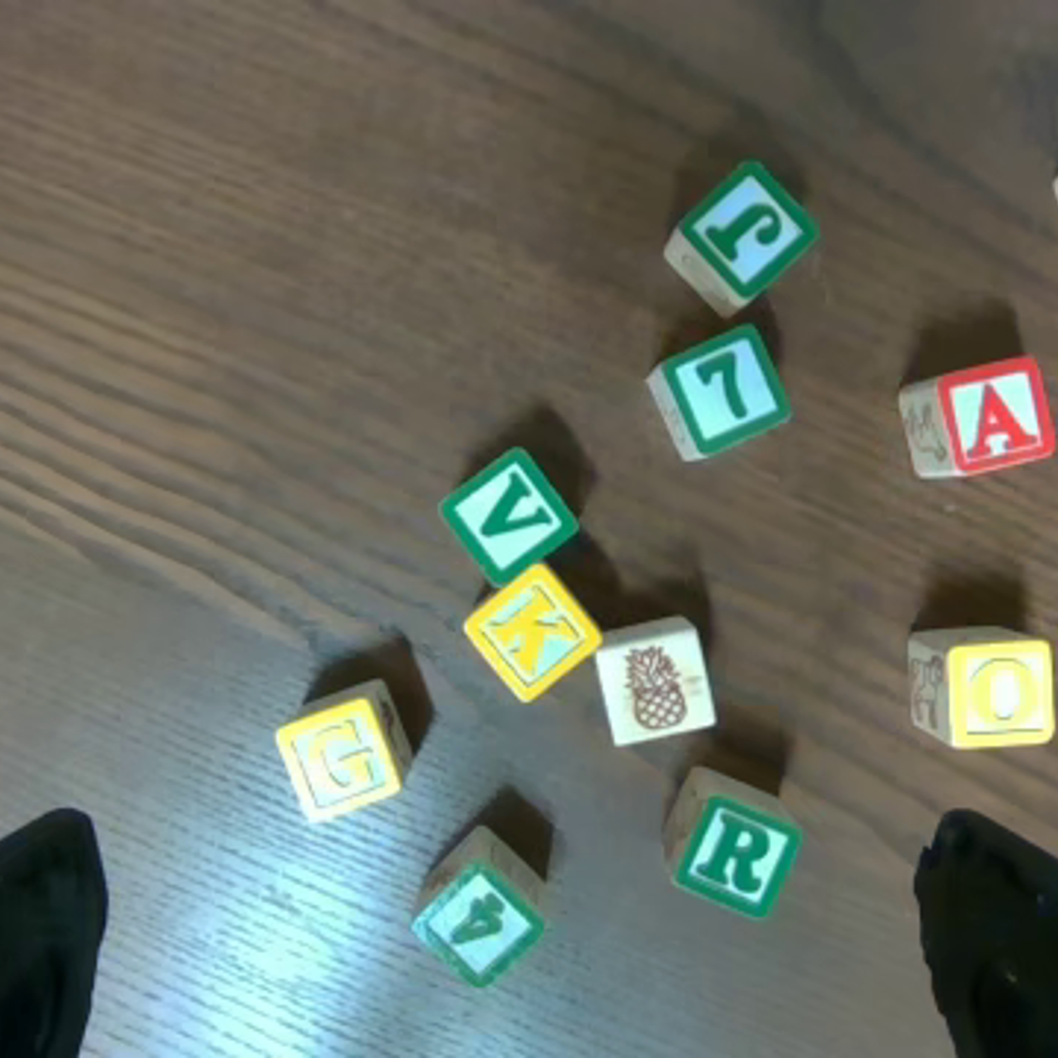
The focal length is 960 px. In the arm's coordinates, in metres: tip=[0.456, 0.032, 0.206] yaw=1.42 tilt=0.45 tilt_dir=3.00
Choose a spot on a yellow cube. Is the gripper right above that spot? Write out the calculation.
Yellow cube: at (533, 633)
Going straight down, the gripper lands at: (500, 646)
Error right in the image ~ 0.009 m
Error up in the image ~ 0.004 m
Image right, in the arm's axes = (cos(yaw), sin(yaw)) = (cos(1.42), sin(1.42)) = (0.150, 0.989)
Image up, in the arm's axes = (-sin(yaw), cos(yaw)) = (-0.989, 0.150)
Move = error right * image right + error up * image up = 0.009 * (0.150, 0.989) + 0.004 * (-0.989, 0.150) = (-0.003, 0.010) m
Target = tip + move = (0.456, 0.032) + (-0.003, 0.010) = (0.453, 0.042) m
Length of the move = sqrt((-0.003)**2 + 0.010**2) = 0.010 m
Lined up (within 0.02 m)? 0.010 < 0.02, so yes
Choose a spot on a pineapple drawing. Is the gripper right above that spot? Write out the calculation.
Pineapple drawing: at (656, 692)
Going straight down, the gripper lands at: (500, 646)
Error right in the image ~ 0.045 m
Error up in the image ~ -0.012 m
Image right, in the arm's axes = (cos(yaw), sin(yaw)) = (cos(1.42), sin(1.42)) = (0.150, 0.989)
Image up, in the arm's axes = (-sin(yaw), cos(yaw)) = (-0.989, 0.150)
Move = error right * image right + error up * image up = 0.045 * (0.150, 0.989) + (-0.012) * (-0.989, 0.150) = (0.019, 0.043) m
Target = tip + move = (0.456, 0.032) + (0.019, 0.043) = (0.475, 0.075) m
Length of the move = sqrt(0.019**2 + 0.043**2) = 0.047 m
Lined up (within 0.02 m)? 0.047 >= 0.02, so no
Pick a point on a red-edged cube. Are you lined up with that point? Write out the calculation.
Red-edged cube: at (977, 412)
Going straight down, the gripper lands at: (500, 646)
Error right in the image ~ 0.135 m
Error up in the image ~ 0.068 m
Image right, in the arm's axes = (cos(yaw), sin(yaw)) = (cos(1.42), sin(1.42)) = (0.150, 0.989)
Image up, in the arm's axes = (-sin(yaw), cos(yaw)) = (-0.989, 0.150)
Move = error right * image right + error up * image up = 0.135 * (0.150, 0.989) + 0.068 * (-0.989, 0.150) = (-0.047, 0.144) m
Target = tip + move = (0.456, 0.032) + (-0.047, 0.144) = (0.409, 0.176) m
Length of the move = sqrt((-0.047)**2 + 0.144**2) = 0.151 m
Lined up (within 0.02 m)? 0.151 >= 0.02, so no
